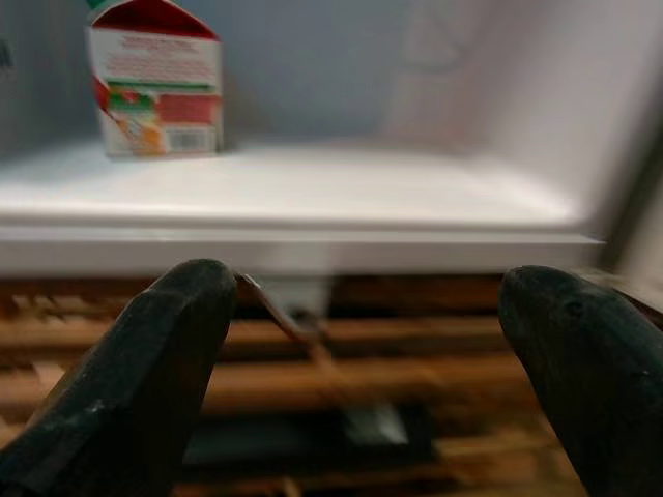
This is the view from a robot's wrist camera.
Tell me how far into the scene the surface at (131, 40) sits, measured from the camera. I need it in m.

0.228

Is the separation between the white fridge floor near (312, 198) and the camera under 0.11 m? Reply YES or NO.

NO

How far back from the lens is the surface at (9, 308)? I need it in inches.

7.8

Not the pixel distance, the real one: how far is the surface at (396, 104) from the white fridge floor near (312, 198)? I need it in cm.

19.3

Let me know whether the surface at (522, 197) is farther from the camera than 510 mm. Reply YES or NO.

NO

